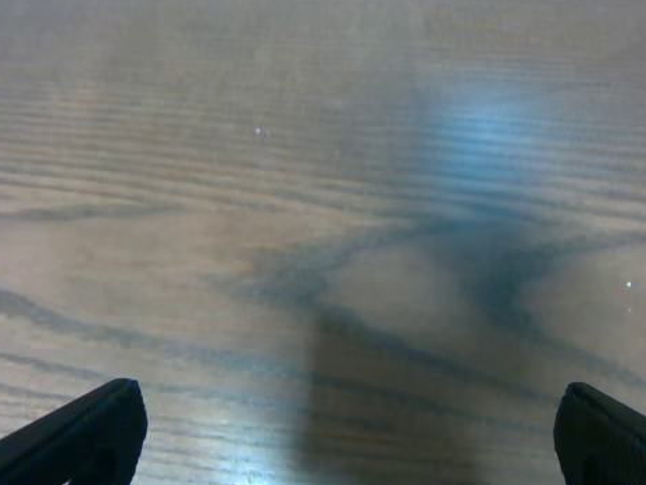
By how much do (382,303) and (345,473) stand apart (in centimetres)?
7.2

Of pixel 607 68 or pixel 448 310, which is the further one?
pixel 607 68

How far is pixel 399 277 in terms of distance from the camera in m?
0.207

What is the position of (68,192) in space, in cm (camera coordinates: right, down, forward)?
(-13.5, -2.7, 24.6)

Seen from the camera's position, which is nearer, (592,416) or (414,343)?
(592,416)

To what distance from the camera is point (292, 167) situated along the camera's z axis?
0.770ft

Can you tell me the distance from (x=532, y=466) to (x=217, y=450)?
12.8 centimetres

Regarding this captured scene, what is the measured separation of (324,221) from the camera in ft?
0.726

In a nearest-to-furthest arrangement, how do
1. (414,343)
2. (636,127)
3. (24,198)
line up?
1. (414,343)
2. (636,127)
3. (24,198)

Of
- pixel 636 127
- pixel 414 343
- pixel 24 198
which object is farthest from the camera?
pixel 24 198

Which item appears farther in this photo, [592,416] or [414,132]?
[414,132]

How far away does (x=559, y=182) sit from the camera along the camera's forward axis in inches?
8.42

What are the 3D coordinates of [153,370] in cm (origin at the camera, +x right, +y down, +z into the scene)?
(-7.6, 5.7, 20.5)

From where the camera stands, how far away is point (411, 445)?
0.181m

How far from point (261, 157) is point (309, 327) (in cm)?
9.3

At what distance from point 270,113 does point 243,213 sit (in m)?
0.061

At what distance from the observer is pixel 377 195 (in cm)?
22.3

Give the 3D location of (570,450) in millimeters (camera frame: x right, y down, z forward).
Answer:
(49, 42, 87)

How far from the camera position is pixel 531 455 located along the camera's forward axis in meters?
0.174

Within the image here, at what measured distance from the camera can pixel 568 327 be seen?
0.621 ft

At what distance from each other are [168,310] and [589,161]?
0.216m

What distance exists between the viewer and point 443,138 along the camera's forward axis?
0.755 feet

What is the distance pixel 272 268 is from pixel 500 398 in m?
0.115
